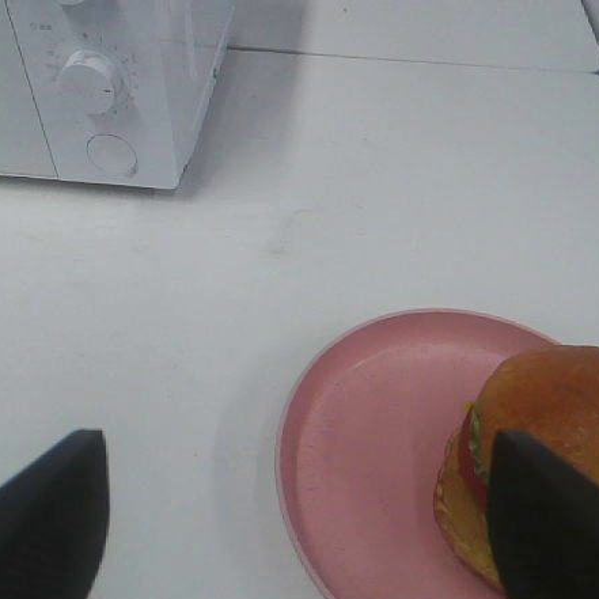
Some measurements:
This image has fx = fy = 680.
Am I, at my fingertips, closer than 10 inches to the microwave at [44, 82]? no
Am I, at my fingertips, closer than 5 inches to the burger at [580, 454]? no
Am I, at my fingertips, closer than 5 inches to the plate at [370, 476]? no
